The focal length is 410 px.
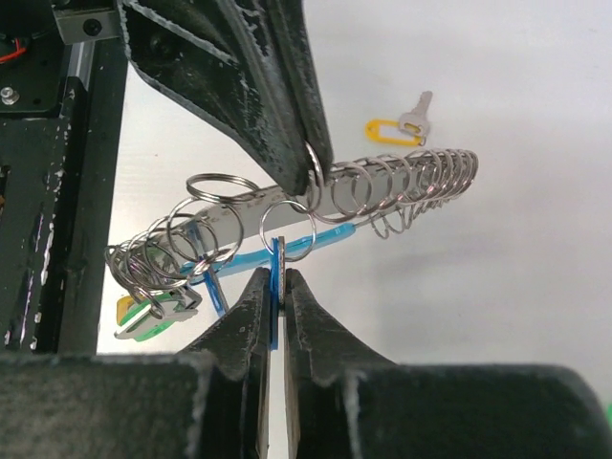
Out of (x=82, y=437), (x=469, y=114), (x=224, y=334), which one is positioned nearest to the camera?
(x=82, y=437)

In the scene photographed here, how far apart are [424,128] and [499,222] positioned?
99 millimetres

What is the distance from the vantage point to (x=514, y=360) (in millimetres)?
298

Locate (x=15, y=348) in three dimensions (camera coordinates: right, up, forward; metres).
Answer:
(-0.196, -0.080, 0.264)

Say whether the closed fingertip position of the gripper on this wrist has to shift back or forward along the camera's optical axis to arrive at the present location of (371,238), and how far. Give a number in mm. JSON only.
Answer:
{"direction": "forward", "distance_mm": 171}

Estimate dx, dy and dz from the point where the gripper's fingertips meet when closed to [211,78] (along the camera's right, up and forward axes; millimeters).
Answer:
(-19, 64, -24)

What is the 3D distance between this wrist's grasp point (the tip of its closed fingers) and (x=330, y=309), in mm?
156

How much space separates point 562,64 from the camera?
1.312 ft

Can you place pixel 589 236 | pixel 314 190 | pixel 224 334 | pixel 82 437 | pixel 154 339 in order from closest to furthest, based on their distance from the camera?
pixel 82 437
pixel 224 334
pixel 314 190
pixel 154 339
pixel 589 236

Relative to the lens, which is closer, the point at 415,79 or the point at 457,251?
the point at 457,251

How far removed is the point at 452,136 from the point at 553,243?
4.61 inches

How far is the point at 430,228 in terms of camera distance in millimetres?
328

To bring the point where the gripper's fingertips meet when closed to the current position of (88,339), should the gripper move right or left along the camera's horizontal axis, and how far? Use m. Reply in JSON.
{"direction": "left", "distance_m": 0.144}

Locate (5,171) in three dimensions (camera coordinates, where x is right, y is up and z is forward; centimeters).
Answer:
(-23.7, 4.6, 30.9)

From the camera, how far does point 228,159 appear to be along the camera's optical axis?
1.086 ft

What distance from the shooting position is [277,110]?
0.103 m

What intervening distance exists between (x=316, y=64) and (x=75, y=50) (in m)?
0.215

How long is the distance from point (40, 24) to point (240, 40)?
0.334 meters

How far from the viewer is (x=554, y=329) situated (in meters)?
0.308

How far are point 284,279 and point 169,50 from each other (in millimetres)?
83

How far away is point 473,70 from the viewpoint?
0.388m

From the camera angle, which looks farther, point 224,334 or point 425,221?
point 425,221

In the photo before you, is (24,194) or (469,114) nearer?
(24,194)

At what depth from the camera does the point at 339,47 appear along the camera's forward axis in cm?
38.3

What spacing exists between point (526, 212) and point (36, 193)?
0.386 m

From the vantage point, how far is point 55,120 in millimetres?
325

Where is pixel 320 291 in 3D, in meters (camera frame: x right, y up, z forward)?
(0.010, -0.045, 0.301)
